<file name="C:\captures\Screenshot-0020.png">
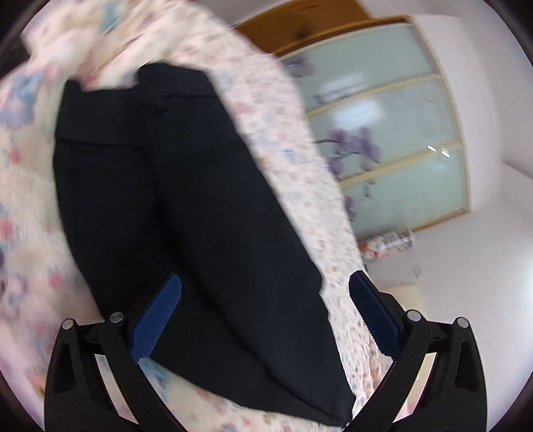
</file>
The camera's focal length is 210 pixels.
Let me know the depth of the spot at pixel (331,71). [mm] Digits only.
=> 1625
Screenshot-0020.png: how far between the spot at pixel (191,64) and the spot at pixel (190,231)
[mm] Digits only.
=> 220
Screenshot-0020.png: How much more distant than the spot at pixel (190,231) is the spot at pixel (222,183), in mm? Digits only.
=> 35
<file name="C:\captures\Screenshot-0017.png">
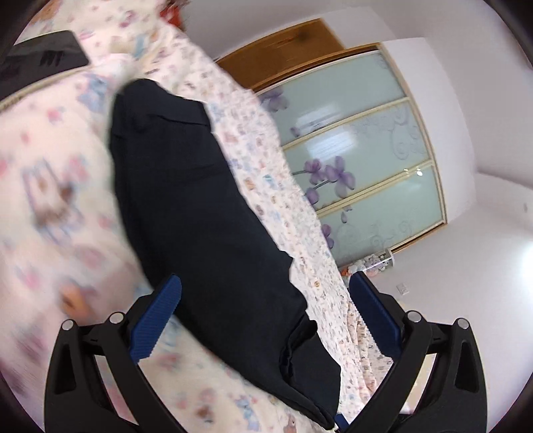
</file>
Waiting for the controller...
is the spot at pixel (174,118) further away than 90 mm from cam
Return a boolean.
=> true
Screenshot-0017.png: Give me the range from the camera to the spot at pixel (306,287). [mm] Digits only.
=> 554
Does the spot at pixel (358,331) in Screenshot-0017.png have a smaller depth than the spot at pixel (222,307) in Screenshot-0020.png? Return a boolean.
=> false
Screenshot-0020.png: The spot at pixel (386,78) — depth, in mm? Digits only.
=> 1478
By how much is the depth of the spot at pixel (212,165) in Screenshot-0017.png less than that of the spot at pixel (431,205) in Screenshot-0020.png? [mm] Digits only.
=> 1680
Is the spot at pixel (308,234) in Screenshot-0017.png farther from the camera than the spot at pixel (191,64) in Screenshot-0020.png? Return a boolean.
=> true
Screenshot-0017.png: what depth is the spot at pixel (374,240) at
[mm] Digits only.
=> 2311
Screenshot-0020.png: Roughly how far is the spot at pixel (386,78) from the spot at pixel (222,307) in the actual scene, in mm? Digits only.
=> 2379
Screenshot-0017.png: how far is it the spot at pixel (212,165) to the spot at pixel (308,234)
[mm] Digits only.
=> 945
